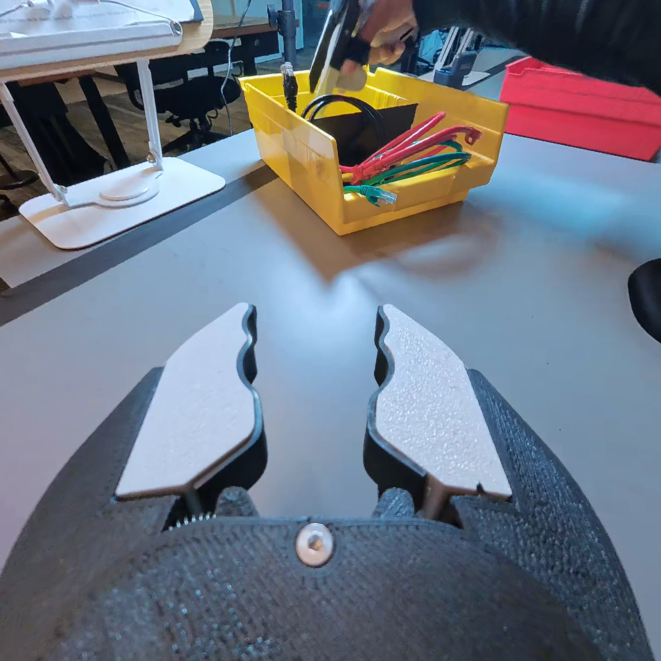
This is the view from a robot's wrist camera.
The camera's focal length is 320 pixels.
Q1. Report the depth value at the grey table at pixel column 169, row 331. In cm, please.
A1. 25.8

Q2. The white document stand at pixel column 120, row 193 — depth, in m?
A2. 0.398

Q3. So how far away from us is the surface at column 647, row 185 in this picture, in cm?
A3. 45.3

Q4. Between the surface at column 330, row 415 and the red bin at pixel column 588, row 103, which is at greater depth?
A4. red bin at pixel column 588, row 103

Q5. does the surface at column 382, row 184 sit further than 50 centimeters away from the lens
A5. no

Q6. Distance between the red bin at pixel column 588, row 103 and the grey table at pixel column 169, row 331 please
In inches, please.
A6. 28.9

